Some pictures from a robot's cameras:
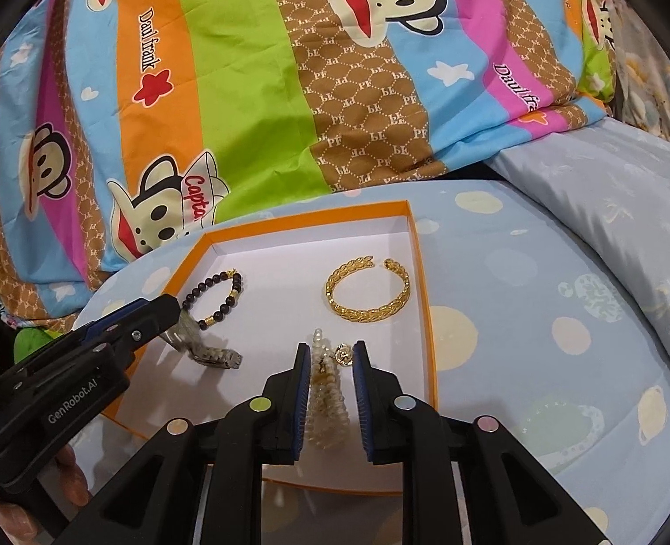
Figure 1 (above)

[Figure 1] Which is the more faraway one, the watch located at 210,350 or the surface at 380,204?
the surface at 380,204
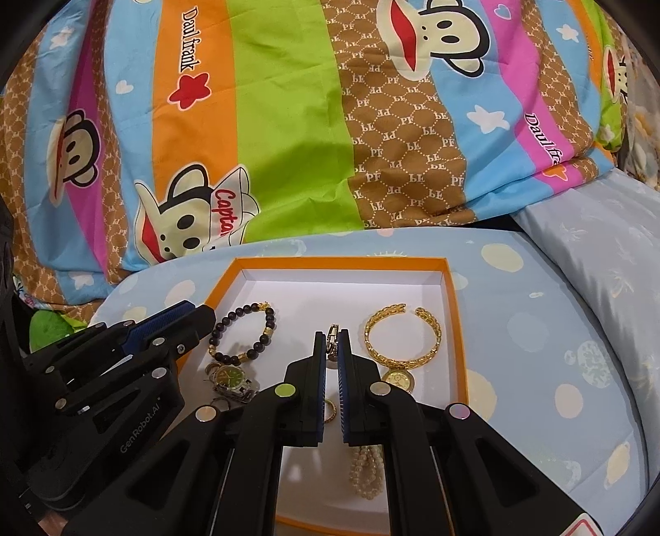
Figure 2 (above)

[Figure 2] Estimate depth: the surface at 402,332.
7.4 in
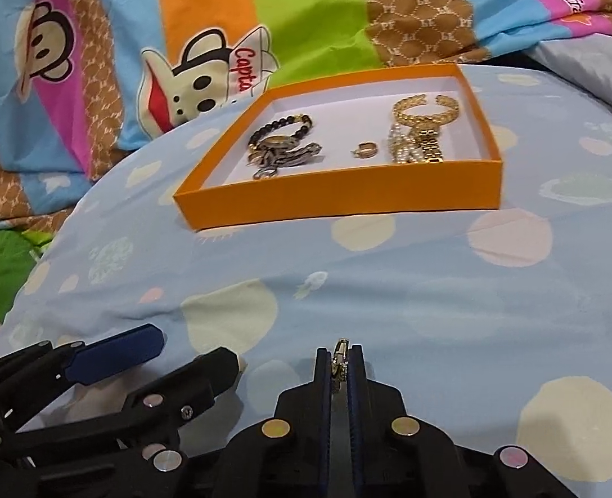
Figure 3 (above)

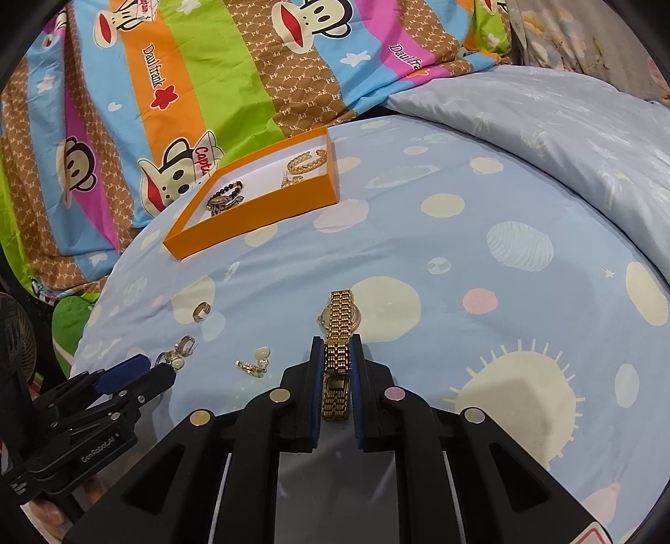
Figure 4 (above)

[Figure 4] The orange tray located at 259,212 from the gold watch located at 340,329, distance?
6.2 in
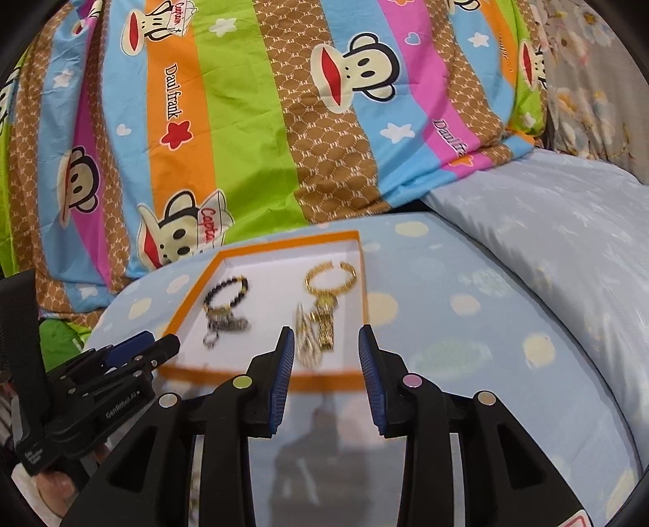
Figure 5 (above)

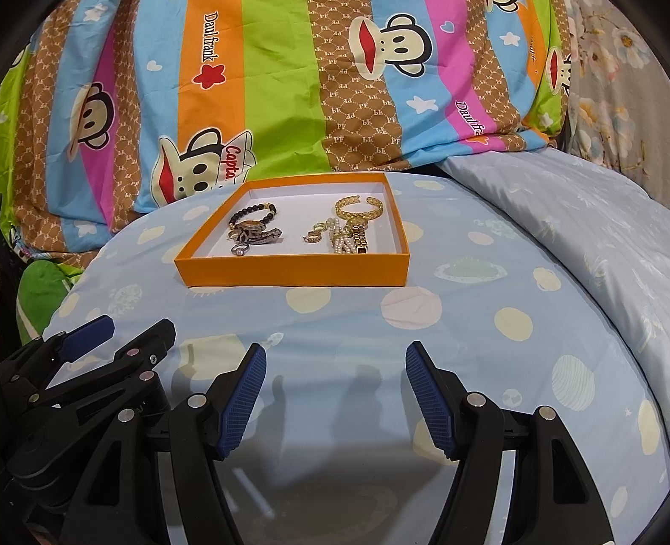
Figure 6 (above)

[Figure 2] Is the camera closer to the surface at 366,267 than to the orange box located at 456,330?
no
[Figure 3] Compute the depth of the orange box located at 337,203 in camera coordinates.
7.8 in
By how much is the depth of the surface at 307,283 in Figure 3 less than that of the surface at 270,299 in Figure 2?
2.6 in
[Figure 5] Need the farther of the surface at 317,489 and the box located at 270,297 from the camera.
the box located at 270,297
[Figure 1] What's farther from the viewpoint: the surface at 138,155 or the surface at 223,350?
the surface at 138,155
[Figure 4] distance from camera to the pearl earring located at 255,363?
5.7 in
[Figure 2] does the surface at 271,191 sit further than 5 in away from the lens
yes
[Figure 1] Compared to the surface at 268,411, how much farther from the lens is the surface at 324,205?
8.8 in
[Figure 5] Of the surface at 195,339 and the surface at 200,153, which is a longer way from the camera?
the surface at 200,153
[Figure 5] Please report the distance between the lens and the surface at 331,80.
15.5 in
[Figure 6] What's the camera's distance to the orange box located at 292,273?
8.2 in
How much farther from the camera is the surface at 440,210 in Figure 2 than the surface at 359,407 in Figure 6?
6.0 in
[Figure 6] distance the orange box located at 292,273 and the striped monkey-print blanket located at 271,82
16.8 in
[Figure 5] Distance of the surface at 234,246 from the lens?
15.9 in
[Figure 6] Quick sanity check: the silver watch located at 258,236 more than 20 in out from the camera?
no
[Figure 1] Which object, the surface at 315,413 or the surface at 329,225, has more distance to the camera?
the surface at 329,225
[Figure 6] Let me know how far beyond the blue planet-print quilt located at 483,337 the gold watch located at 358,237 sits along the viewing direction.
4.0 in
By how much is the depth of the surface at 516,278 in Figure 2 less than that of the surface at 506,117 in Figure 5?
7.8 in
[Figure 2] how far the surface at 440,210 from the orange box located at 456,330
7.2 in
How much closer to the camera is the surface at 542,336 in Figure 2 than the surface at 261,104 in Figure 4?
10.4 in
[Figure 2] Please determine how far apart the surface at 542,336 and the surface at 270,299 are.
9.9 in
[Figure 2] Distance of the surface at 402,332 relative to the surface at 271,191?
9.4 in
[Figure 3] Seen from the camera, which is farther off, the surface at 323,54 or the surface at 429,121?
the surface at 323,54
